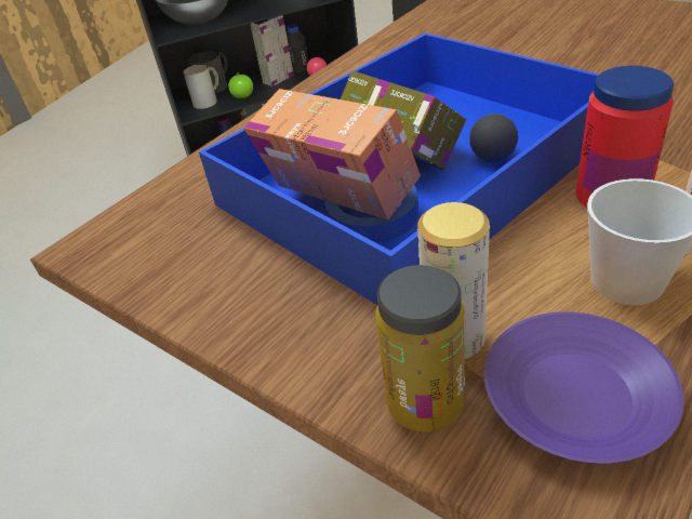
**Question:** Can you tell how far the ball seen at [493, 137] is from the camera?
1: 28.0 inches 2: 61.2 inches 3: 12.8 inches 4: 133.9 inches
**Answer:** 1: 28.0 inches

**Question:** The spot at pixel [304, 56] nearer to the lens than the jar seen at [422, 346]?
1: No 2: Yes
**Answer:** 1: No

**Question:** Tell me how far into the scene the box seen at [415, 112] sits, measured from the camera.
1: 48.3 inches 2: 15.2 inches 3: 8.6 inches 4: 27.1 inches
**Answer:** 4: 27.1 inches

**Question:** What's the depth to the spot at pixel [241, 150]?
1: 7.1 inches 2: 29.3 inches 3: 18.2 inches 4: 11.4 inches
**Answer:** 2: 29.3 inches

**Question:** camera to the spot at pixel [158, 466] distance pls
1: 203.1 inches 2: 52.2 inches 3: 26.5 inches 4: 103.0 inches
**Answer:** 2: 52.2 inches

